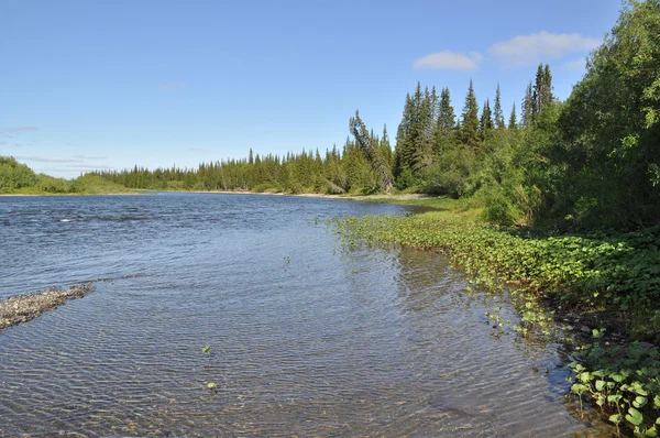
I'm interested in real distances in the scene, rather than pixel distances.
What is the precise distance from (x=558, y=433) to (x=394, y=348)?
380 centimetres

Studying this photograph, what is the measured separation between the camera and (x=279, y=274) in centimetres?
1738

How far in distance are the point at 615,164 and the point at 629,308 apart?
331 inches

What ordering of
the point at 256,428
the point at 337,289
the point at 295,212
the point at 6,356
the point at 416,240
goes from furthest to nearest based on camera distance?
the point at 295,212 → the point at 416,240 → the point at 337,289 → the point at 6,356 → the point at 256,428

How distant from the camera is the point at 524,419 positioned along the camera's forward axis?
635cm

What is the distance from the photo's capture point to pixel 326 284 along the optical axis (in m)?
15.6

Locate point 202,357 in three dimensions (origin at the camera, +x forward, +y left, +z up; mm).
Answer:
(8992, 2635, -2863)

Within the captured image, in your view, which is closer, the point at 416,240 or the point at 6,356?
the point at 6,356

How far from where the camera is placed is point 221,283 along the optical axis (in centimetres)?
1587

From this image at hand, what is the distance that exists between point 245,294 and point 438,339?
6836mm

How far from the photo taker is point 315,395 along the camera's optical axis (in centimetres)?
729

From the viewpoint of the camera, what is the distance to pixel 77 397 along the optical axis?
7.30 meters

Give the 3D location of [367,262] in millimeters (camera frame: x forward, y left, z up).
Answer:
(19781, -1731, -1982)

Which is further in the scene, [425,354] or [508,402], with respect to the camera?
[425,354]

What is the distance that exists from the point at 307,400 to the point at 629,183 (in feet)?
47.7

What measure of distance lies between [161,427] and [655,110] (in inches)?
581

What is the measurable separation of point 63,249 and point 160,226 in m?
14.9

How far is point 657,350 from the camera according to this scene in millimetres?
7395

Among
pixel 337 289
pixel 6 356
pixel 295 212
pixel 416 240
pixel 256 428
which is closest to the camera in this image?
pixel 256 428

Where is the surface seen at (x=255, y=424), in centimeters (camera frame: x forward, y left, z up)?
(643, 110, -304)

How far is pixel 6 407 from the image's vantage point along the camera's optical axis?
22.9 feet

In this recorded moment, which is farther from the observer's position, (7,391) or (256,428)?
(7,391)

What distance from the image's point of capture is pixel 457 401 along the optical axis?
6.98 meters
